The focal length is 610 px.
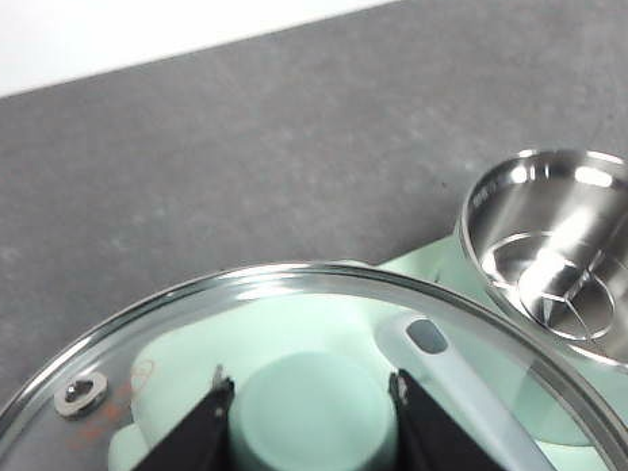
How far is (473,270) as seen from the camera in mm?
331

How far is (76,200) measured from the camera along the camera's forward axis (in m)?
0.521

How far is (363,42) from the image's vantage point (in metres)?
0.707

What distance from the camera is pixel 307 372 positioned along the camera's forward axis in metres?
0.110

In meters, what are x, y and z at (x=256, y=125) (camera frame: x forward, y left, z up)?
(0.603, 0.056, 0.108)

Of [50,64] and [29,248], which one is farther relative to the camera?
[50,64]

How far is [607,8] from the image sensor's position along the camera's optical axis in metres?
0.794

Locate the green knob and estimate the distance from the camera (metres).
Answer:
(313, 431), 0.101 metres

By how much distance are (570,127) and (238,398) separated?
61.4cm

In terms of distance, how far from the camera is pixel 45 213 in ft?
1.673

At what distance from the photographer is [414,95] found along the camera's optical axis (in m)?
0.652

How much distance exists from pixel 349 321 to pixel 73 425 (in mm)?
80

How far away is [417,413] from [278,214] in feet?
1.419

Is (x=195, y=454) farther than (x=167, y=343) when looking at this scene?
No

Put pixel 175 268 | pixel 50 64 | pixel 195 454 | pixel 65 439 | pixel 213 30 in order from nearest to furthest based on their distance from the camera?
pixel 195 454, pixel 65 439, pixel 175 268, pixel 50 64, pixel 213 30

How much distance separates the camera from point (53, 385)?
6.18 inches

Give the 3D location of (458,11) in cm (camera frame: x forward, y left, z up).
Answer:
(76.4, -17.7, 27.5)

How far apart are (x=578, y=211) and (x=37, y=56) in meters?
0.503
